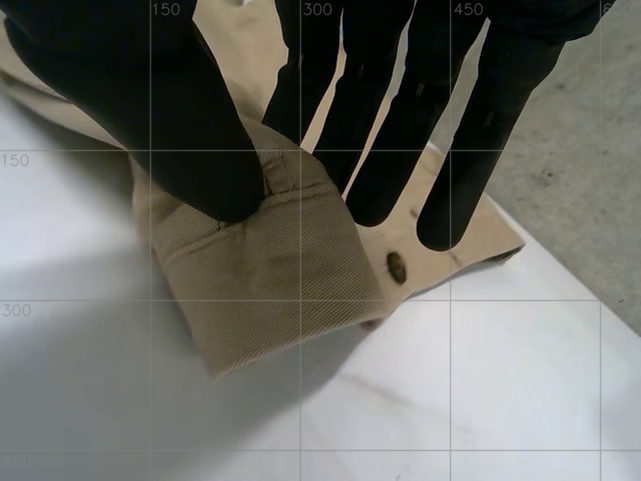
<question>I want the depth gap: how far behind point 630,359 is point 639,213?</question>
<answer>3.3 in</answer>
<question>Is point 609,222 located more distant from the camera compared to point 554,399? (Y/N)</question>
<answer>Y</answer>
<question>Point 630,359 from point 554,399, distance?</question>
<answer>9.8 in</answer>
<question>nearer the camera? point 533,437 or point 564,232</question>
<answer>point 533,437</answer>
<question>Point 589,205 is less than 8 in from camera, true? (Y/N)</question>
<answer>N</answer>
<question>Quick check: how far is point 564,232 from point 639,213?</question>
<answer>3.4 in</answer>
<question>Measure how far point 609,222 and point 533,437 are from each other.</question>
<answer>17.1 in</answer>
